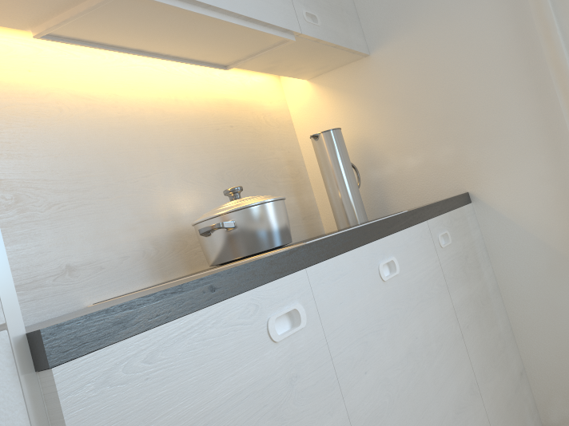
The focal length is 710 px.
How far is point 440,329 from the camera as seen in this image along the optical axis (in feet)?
5.97

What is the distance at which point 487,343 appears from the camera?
216 centimetres

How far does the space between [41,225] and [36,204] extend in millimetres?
47

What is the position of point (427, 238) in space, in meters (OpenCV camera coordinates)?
(0.39, 0.07, 1.93)

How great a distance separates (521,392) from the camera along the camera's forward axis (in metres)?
2.36

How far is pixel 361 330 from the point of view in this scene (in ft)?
4.60

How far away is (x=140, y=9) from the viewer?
5.07 feet

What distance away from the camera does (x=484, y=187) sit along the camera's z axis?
2.48 m

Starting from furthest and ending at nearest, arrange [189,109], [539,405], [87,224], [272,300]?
[539,405], [189,109], [87,224], [272,300]

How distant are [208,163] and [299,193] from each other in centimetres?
58

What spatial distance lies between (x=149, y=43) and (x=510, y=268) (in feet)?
4.82

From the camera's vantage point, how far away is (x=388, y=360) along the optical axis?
148cm

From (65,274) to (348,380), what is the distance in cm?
68

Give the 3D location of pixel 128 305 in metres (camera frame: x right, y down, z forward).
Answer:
(-0.18, 0.11, 0.86)

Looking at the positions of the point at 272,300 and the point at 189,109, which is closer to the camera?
the point at 272,300

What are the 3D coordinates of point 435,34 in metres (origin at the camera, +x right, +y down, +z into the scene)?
(0.55, -0.65, 2.51)

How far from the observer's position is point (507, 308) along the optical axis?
249cm

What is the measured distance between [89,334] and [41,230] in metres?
0.83

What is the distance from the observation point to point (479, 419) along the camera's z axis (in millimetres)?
1891

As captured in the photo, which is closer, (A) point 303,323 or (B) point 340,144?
(A) point 303,323

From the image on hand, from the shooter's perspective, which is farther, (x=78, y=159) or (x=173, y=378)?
(x=78, y=159)

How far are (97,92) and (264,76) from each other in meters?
0.97

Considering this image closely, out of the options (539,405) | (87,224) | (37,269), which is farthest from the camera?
(539,405)
